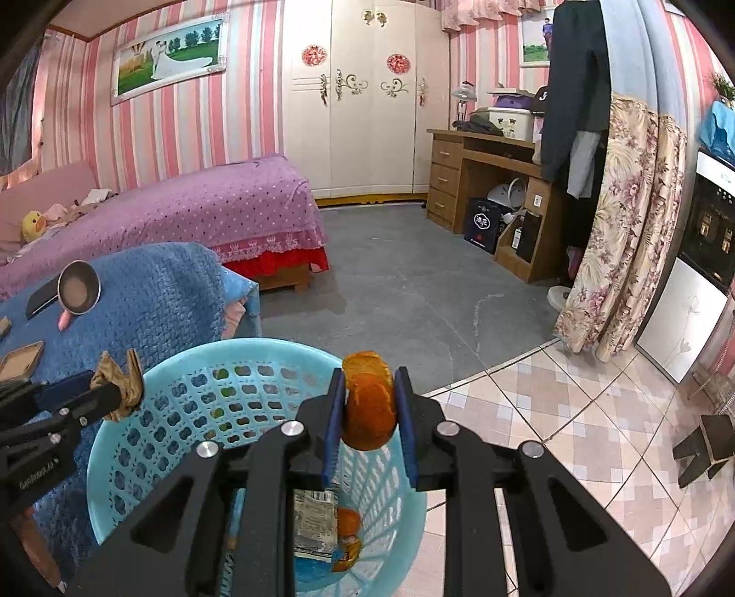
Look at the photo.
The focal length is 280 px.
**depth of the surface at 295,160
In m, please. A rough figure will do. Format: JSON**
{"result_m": 2.07}

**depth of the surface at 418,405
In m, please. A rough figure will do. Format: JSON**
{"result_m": 0.09}

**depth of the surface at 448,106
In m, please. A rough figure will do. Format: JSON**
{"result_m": 2.19}

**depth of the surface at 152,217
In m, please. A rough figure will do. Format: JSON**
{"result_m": 0.80}

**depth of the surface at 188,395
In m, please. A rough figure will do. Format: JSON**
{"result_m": 0.22}

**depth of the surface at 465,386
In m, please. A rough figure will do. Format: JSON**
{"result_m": 0.80}

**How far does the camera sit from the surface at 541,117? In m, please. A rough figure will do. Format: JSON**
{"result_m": 1.21}

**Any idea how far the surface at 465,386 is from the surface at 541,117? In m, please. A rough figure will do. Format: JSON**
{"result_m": 1.63}

